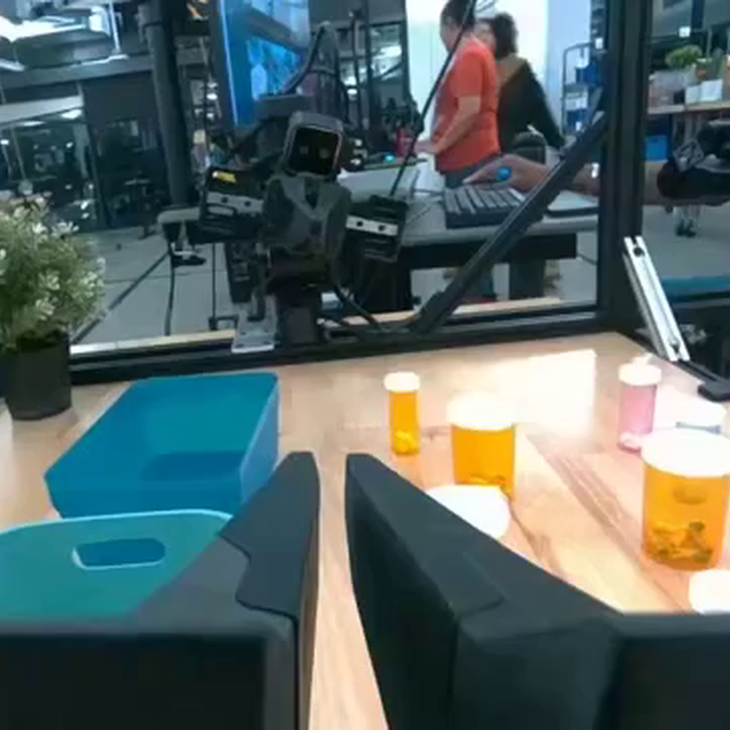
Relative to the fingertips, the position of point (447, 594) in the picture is lower.
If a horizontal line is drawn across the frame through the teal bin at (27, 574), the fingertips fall above it.
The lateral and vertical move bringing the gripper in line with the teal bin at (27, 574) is 13.3cm to the left and 15.0cm down.
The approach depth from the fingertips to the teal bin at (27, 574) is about 17.3cm.
